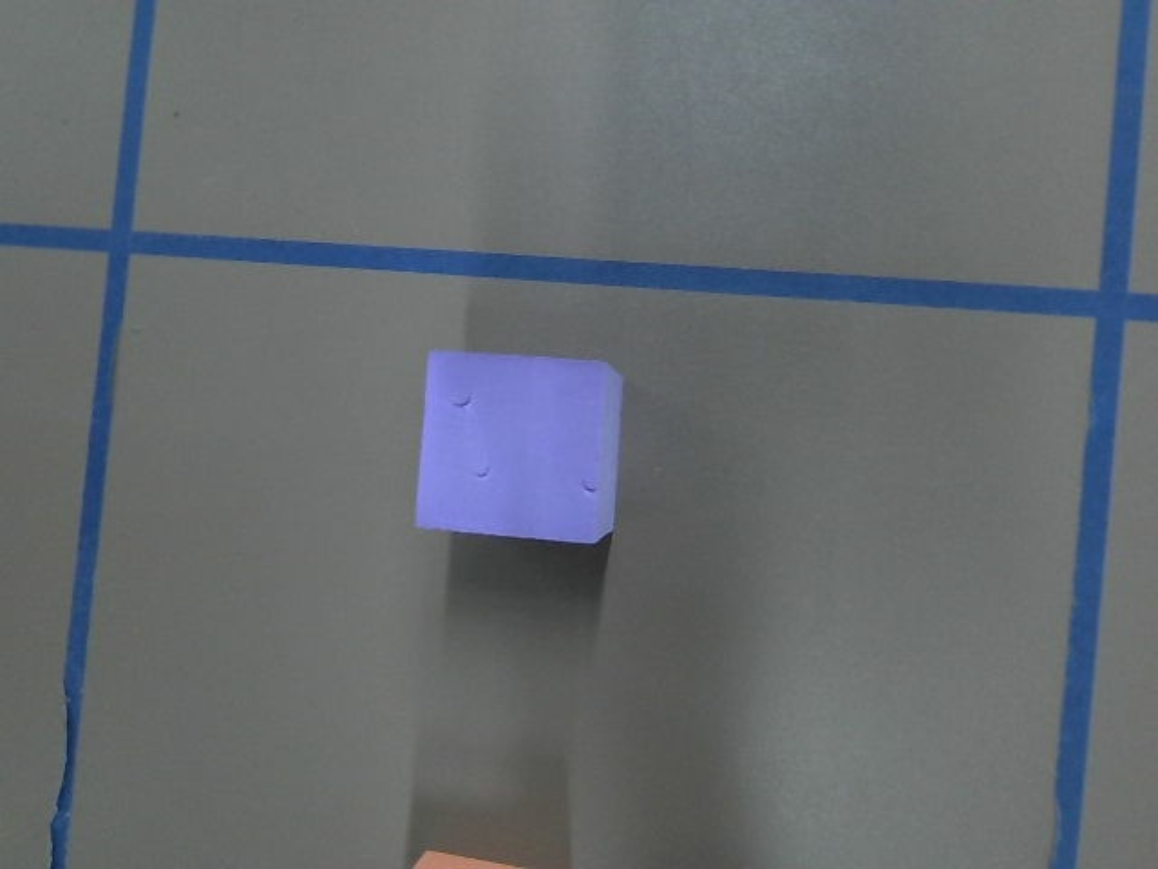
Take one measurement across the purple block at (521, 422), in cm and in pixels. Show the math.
Actual size ≈ 5.8 cm
Endpoints: (513, 536), (526, 357)
Size in the image = √((526 − 513)² + (536 − 357)²) = 179 px
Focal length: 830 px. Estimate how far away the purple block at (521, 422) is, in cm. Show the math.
Distance from the camera = focal length × actual size / size in the image = 830 × 5.8 / 179 = 26.9 cm
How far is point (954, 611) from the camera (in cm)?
30.3
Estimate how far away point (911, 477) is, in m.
0.309
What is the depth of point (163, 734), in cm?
35.1
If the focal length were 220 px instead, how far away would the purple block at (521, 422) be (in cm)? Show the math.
Distance from the camera = focal length × actual size / size in the image = 220 × 5.8 / 179 = 7.1 cm
